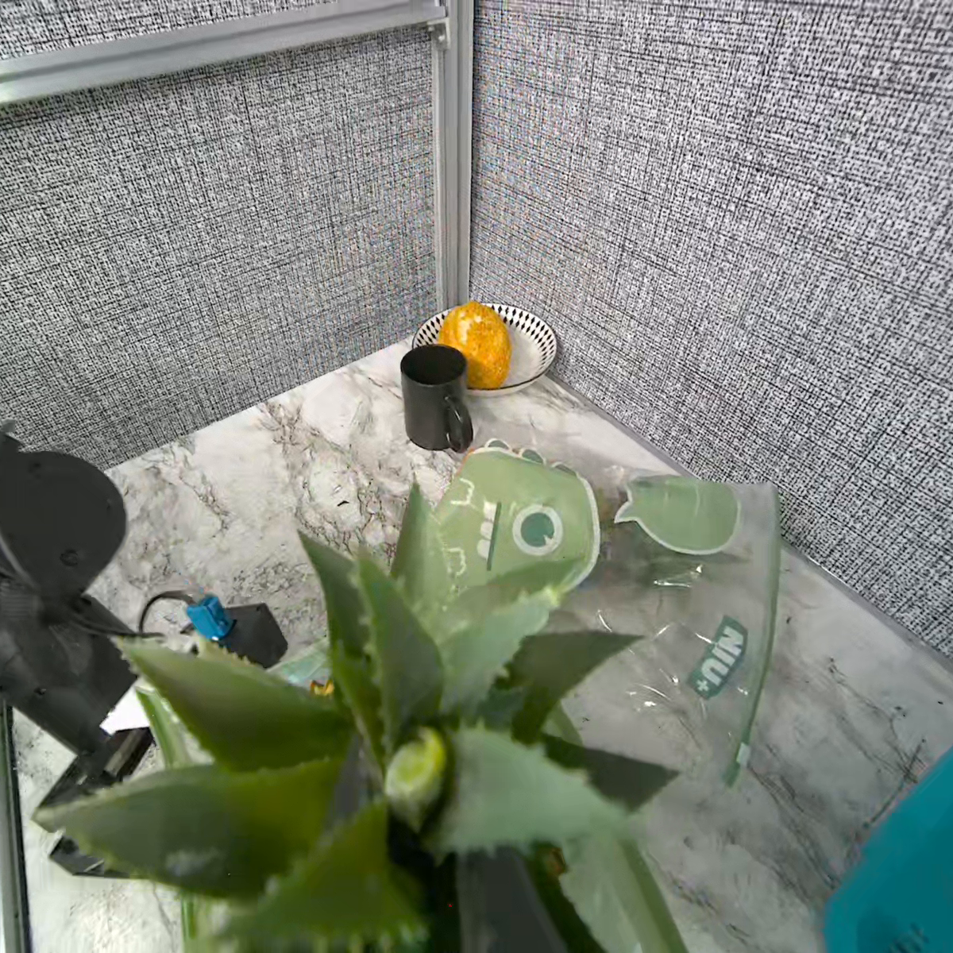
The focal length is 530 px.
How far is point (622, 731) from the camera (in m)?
0.450
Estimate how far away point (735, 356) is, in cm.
57.1
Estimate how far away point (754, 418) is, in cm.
57.7
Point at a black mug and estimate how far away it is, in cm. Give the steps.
Pixel: (437, 418)
Endpoints: (404, 402), (464, 396)
Size in the image = √((464 - 404)² + (402 - 396)²) = 60 px
True size ≈ 7.3 cm
Distance from the camera = focal length · true size / size in the image = 530 · 7.3 / 60 = 64.5 cm
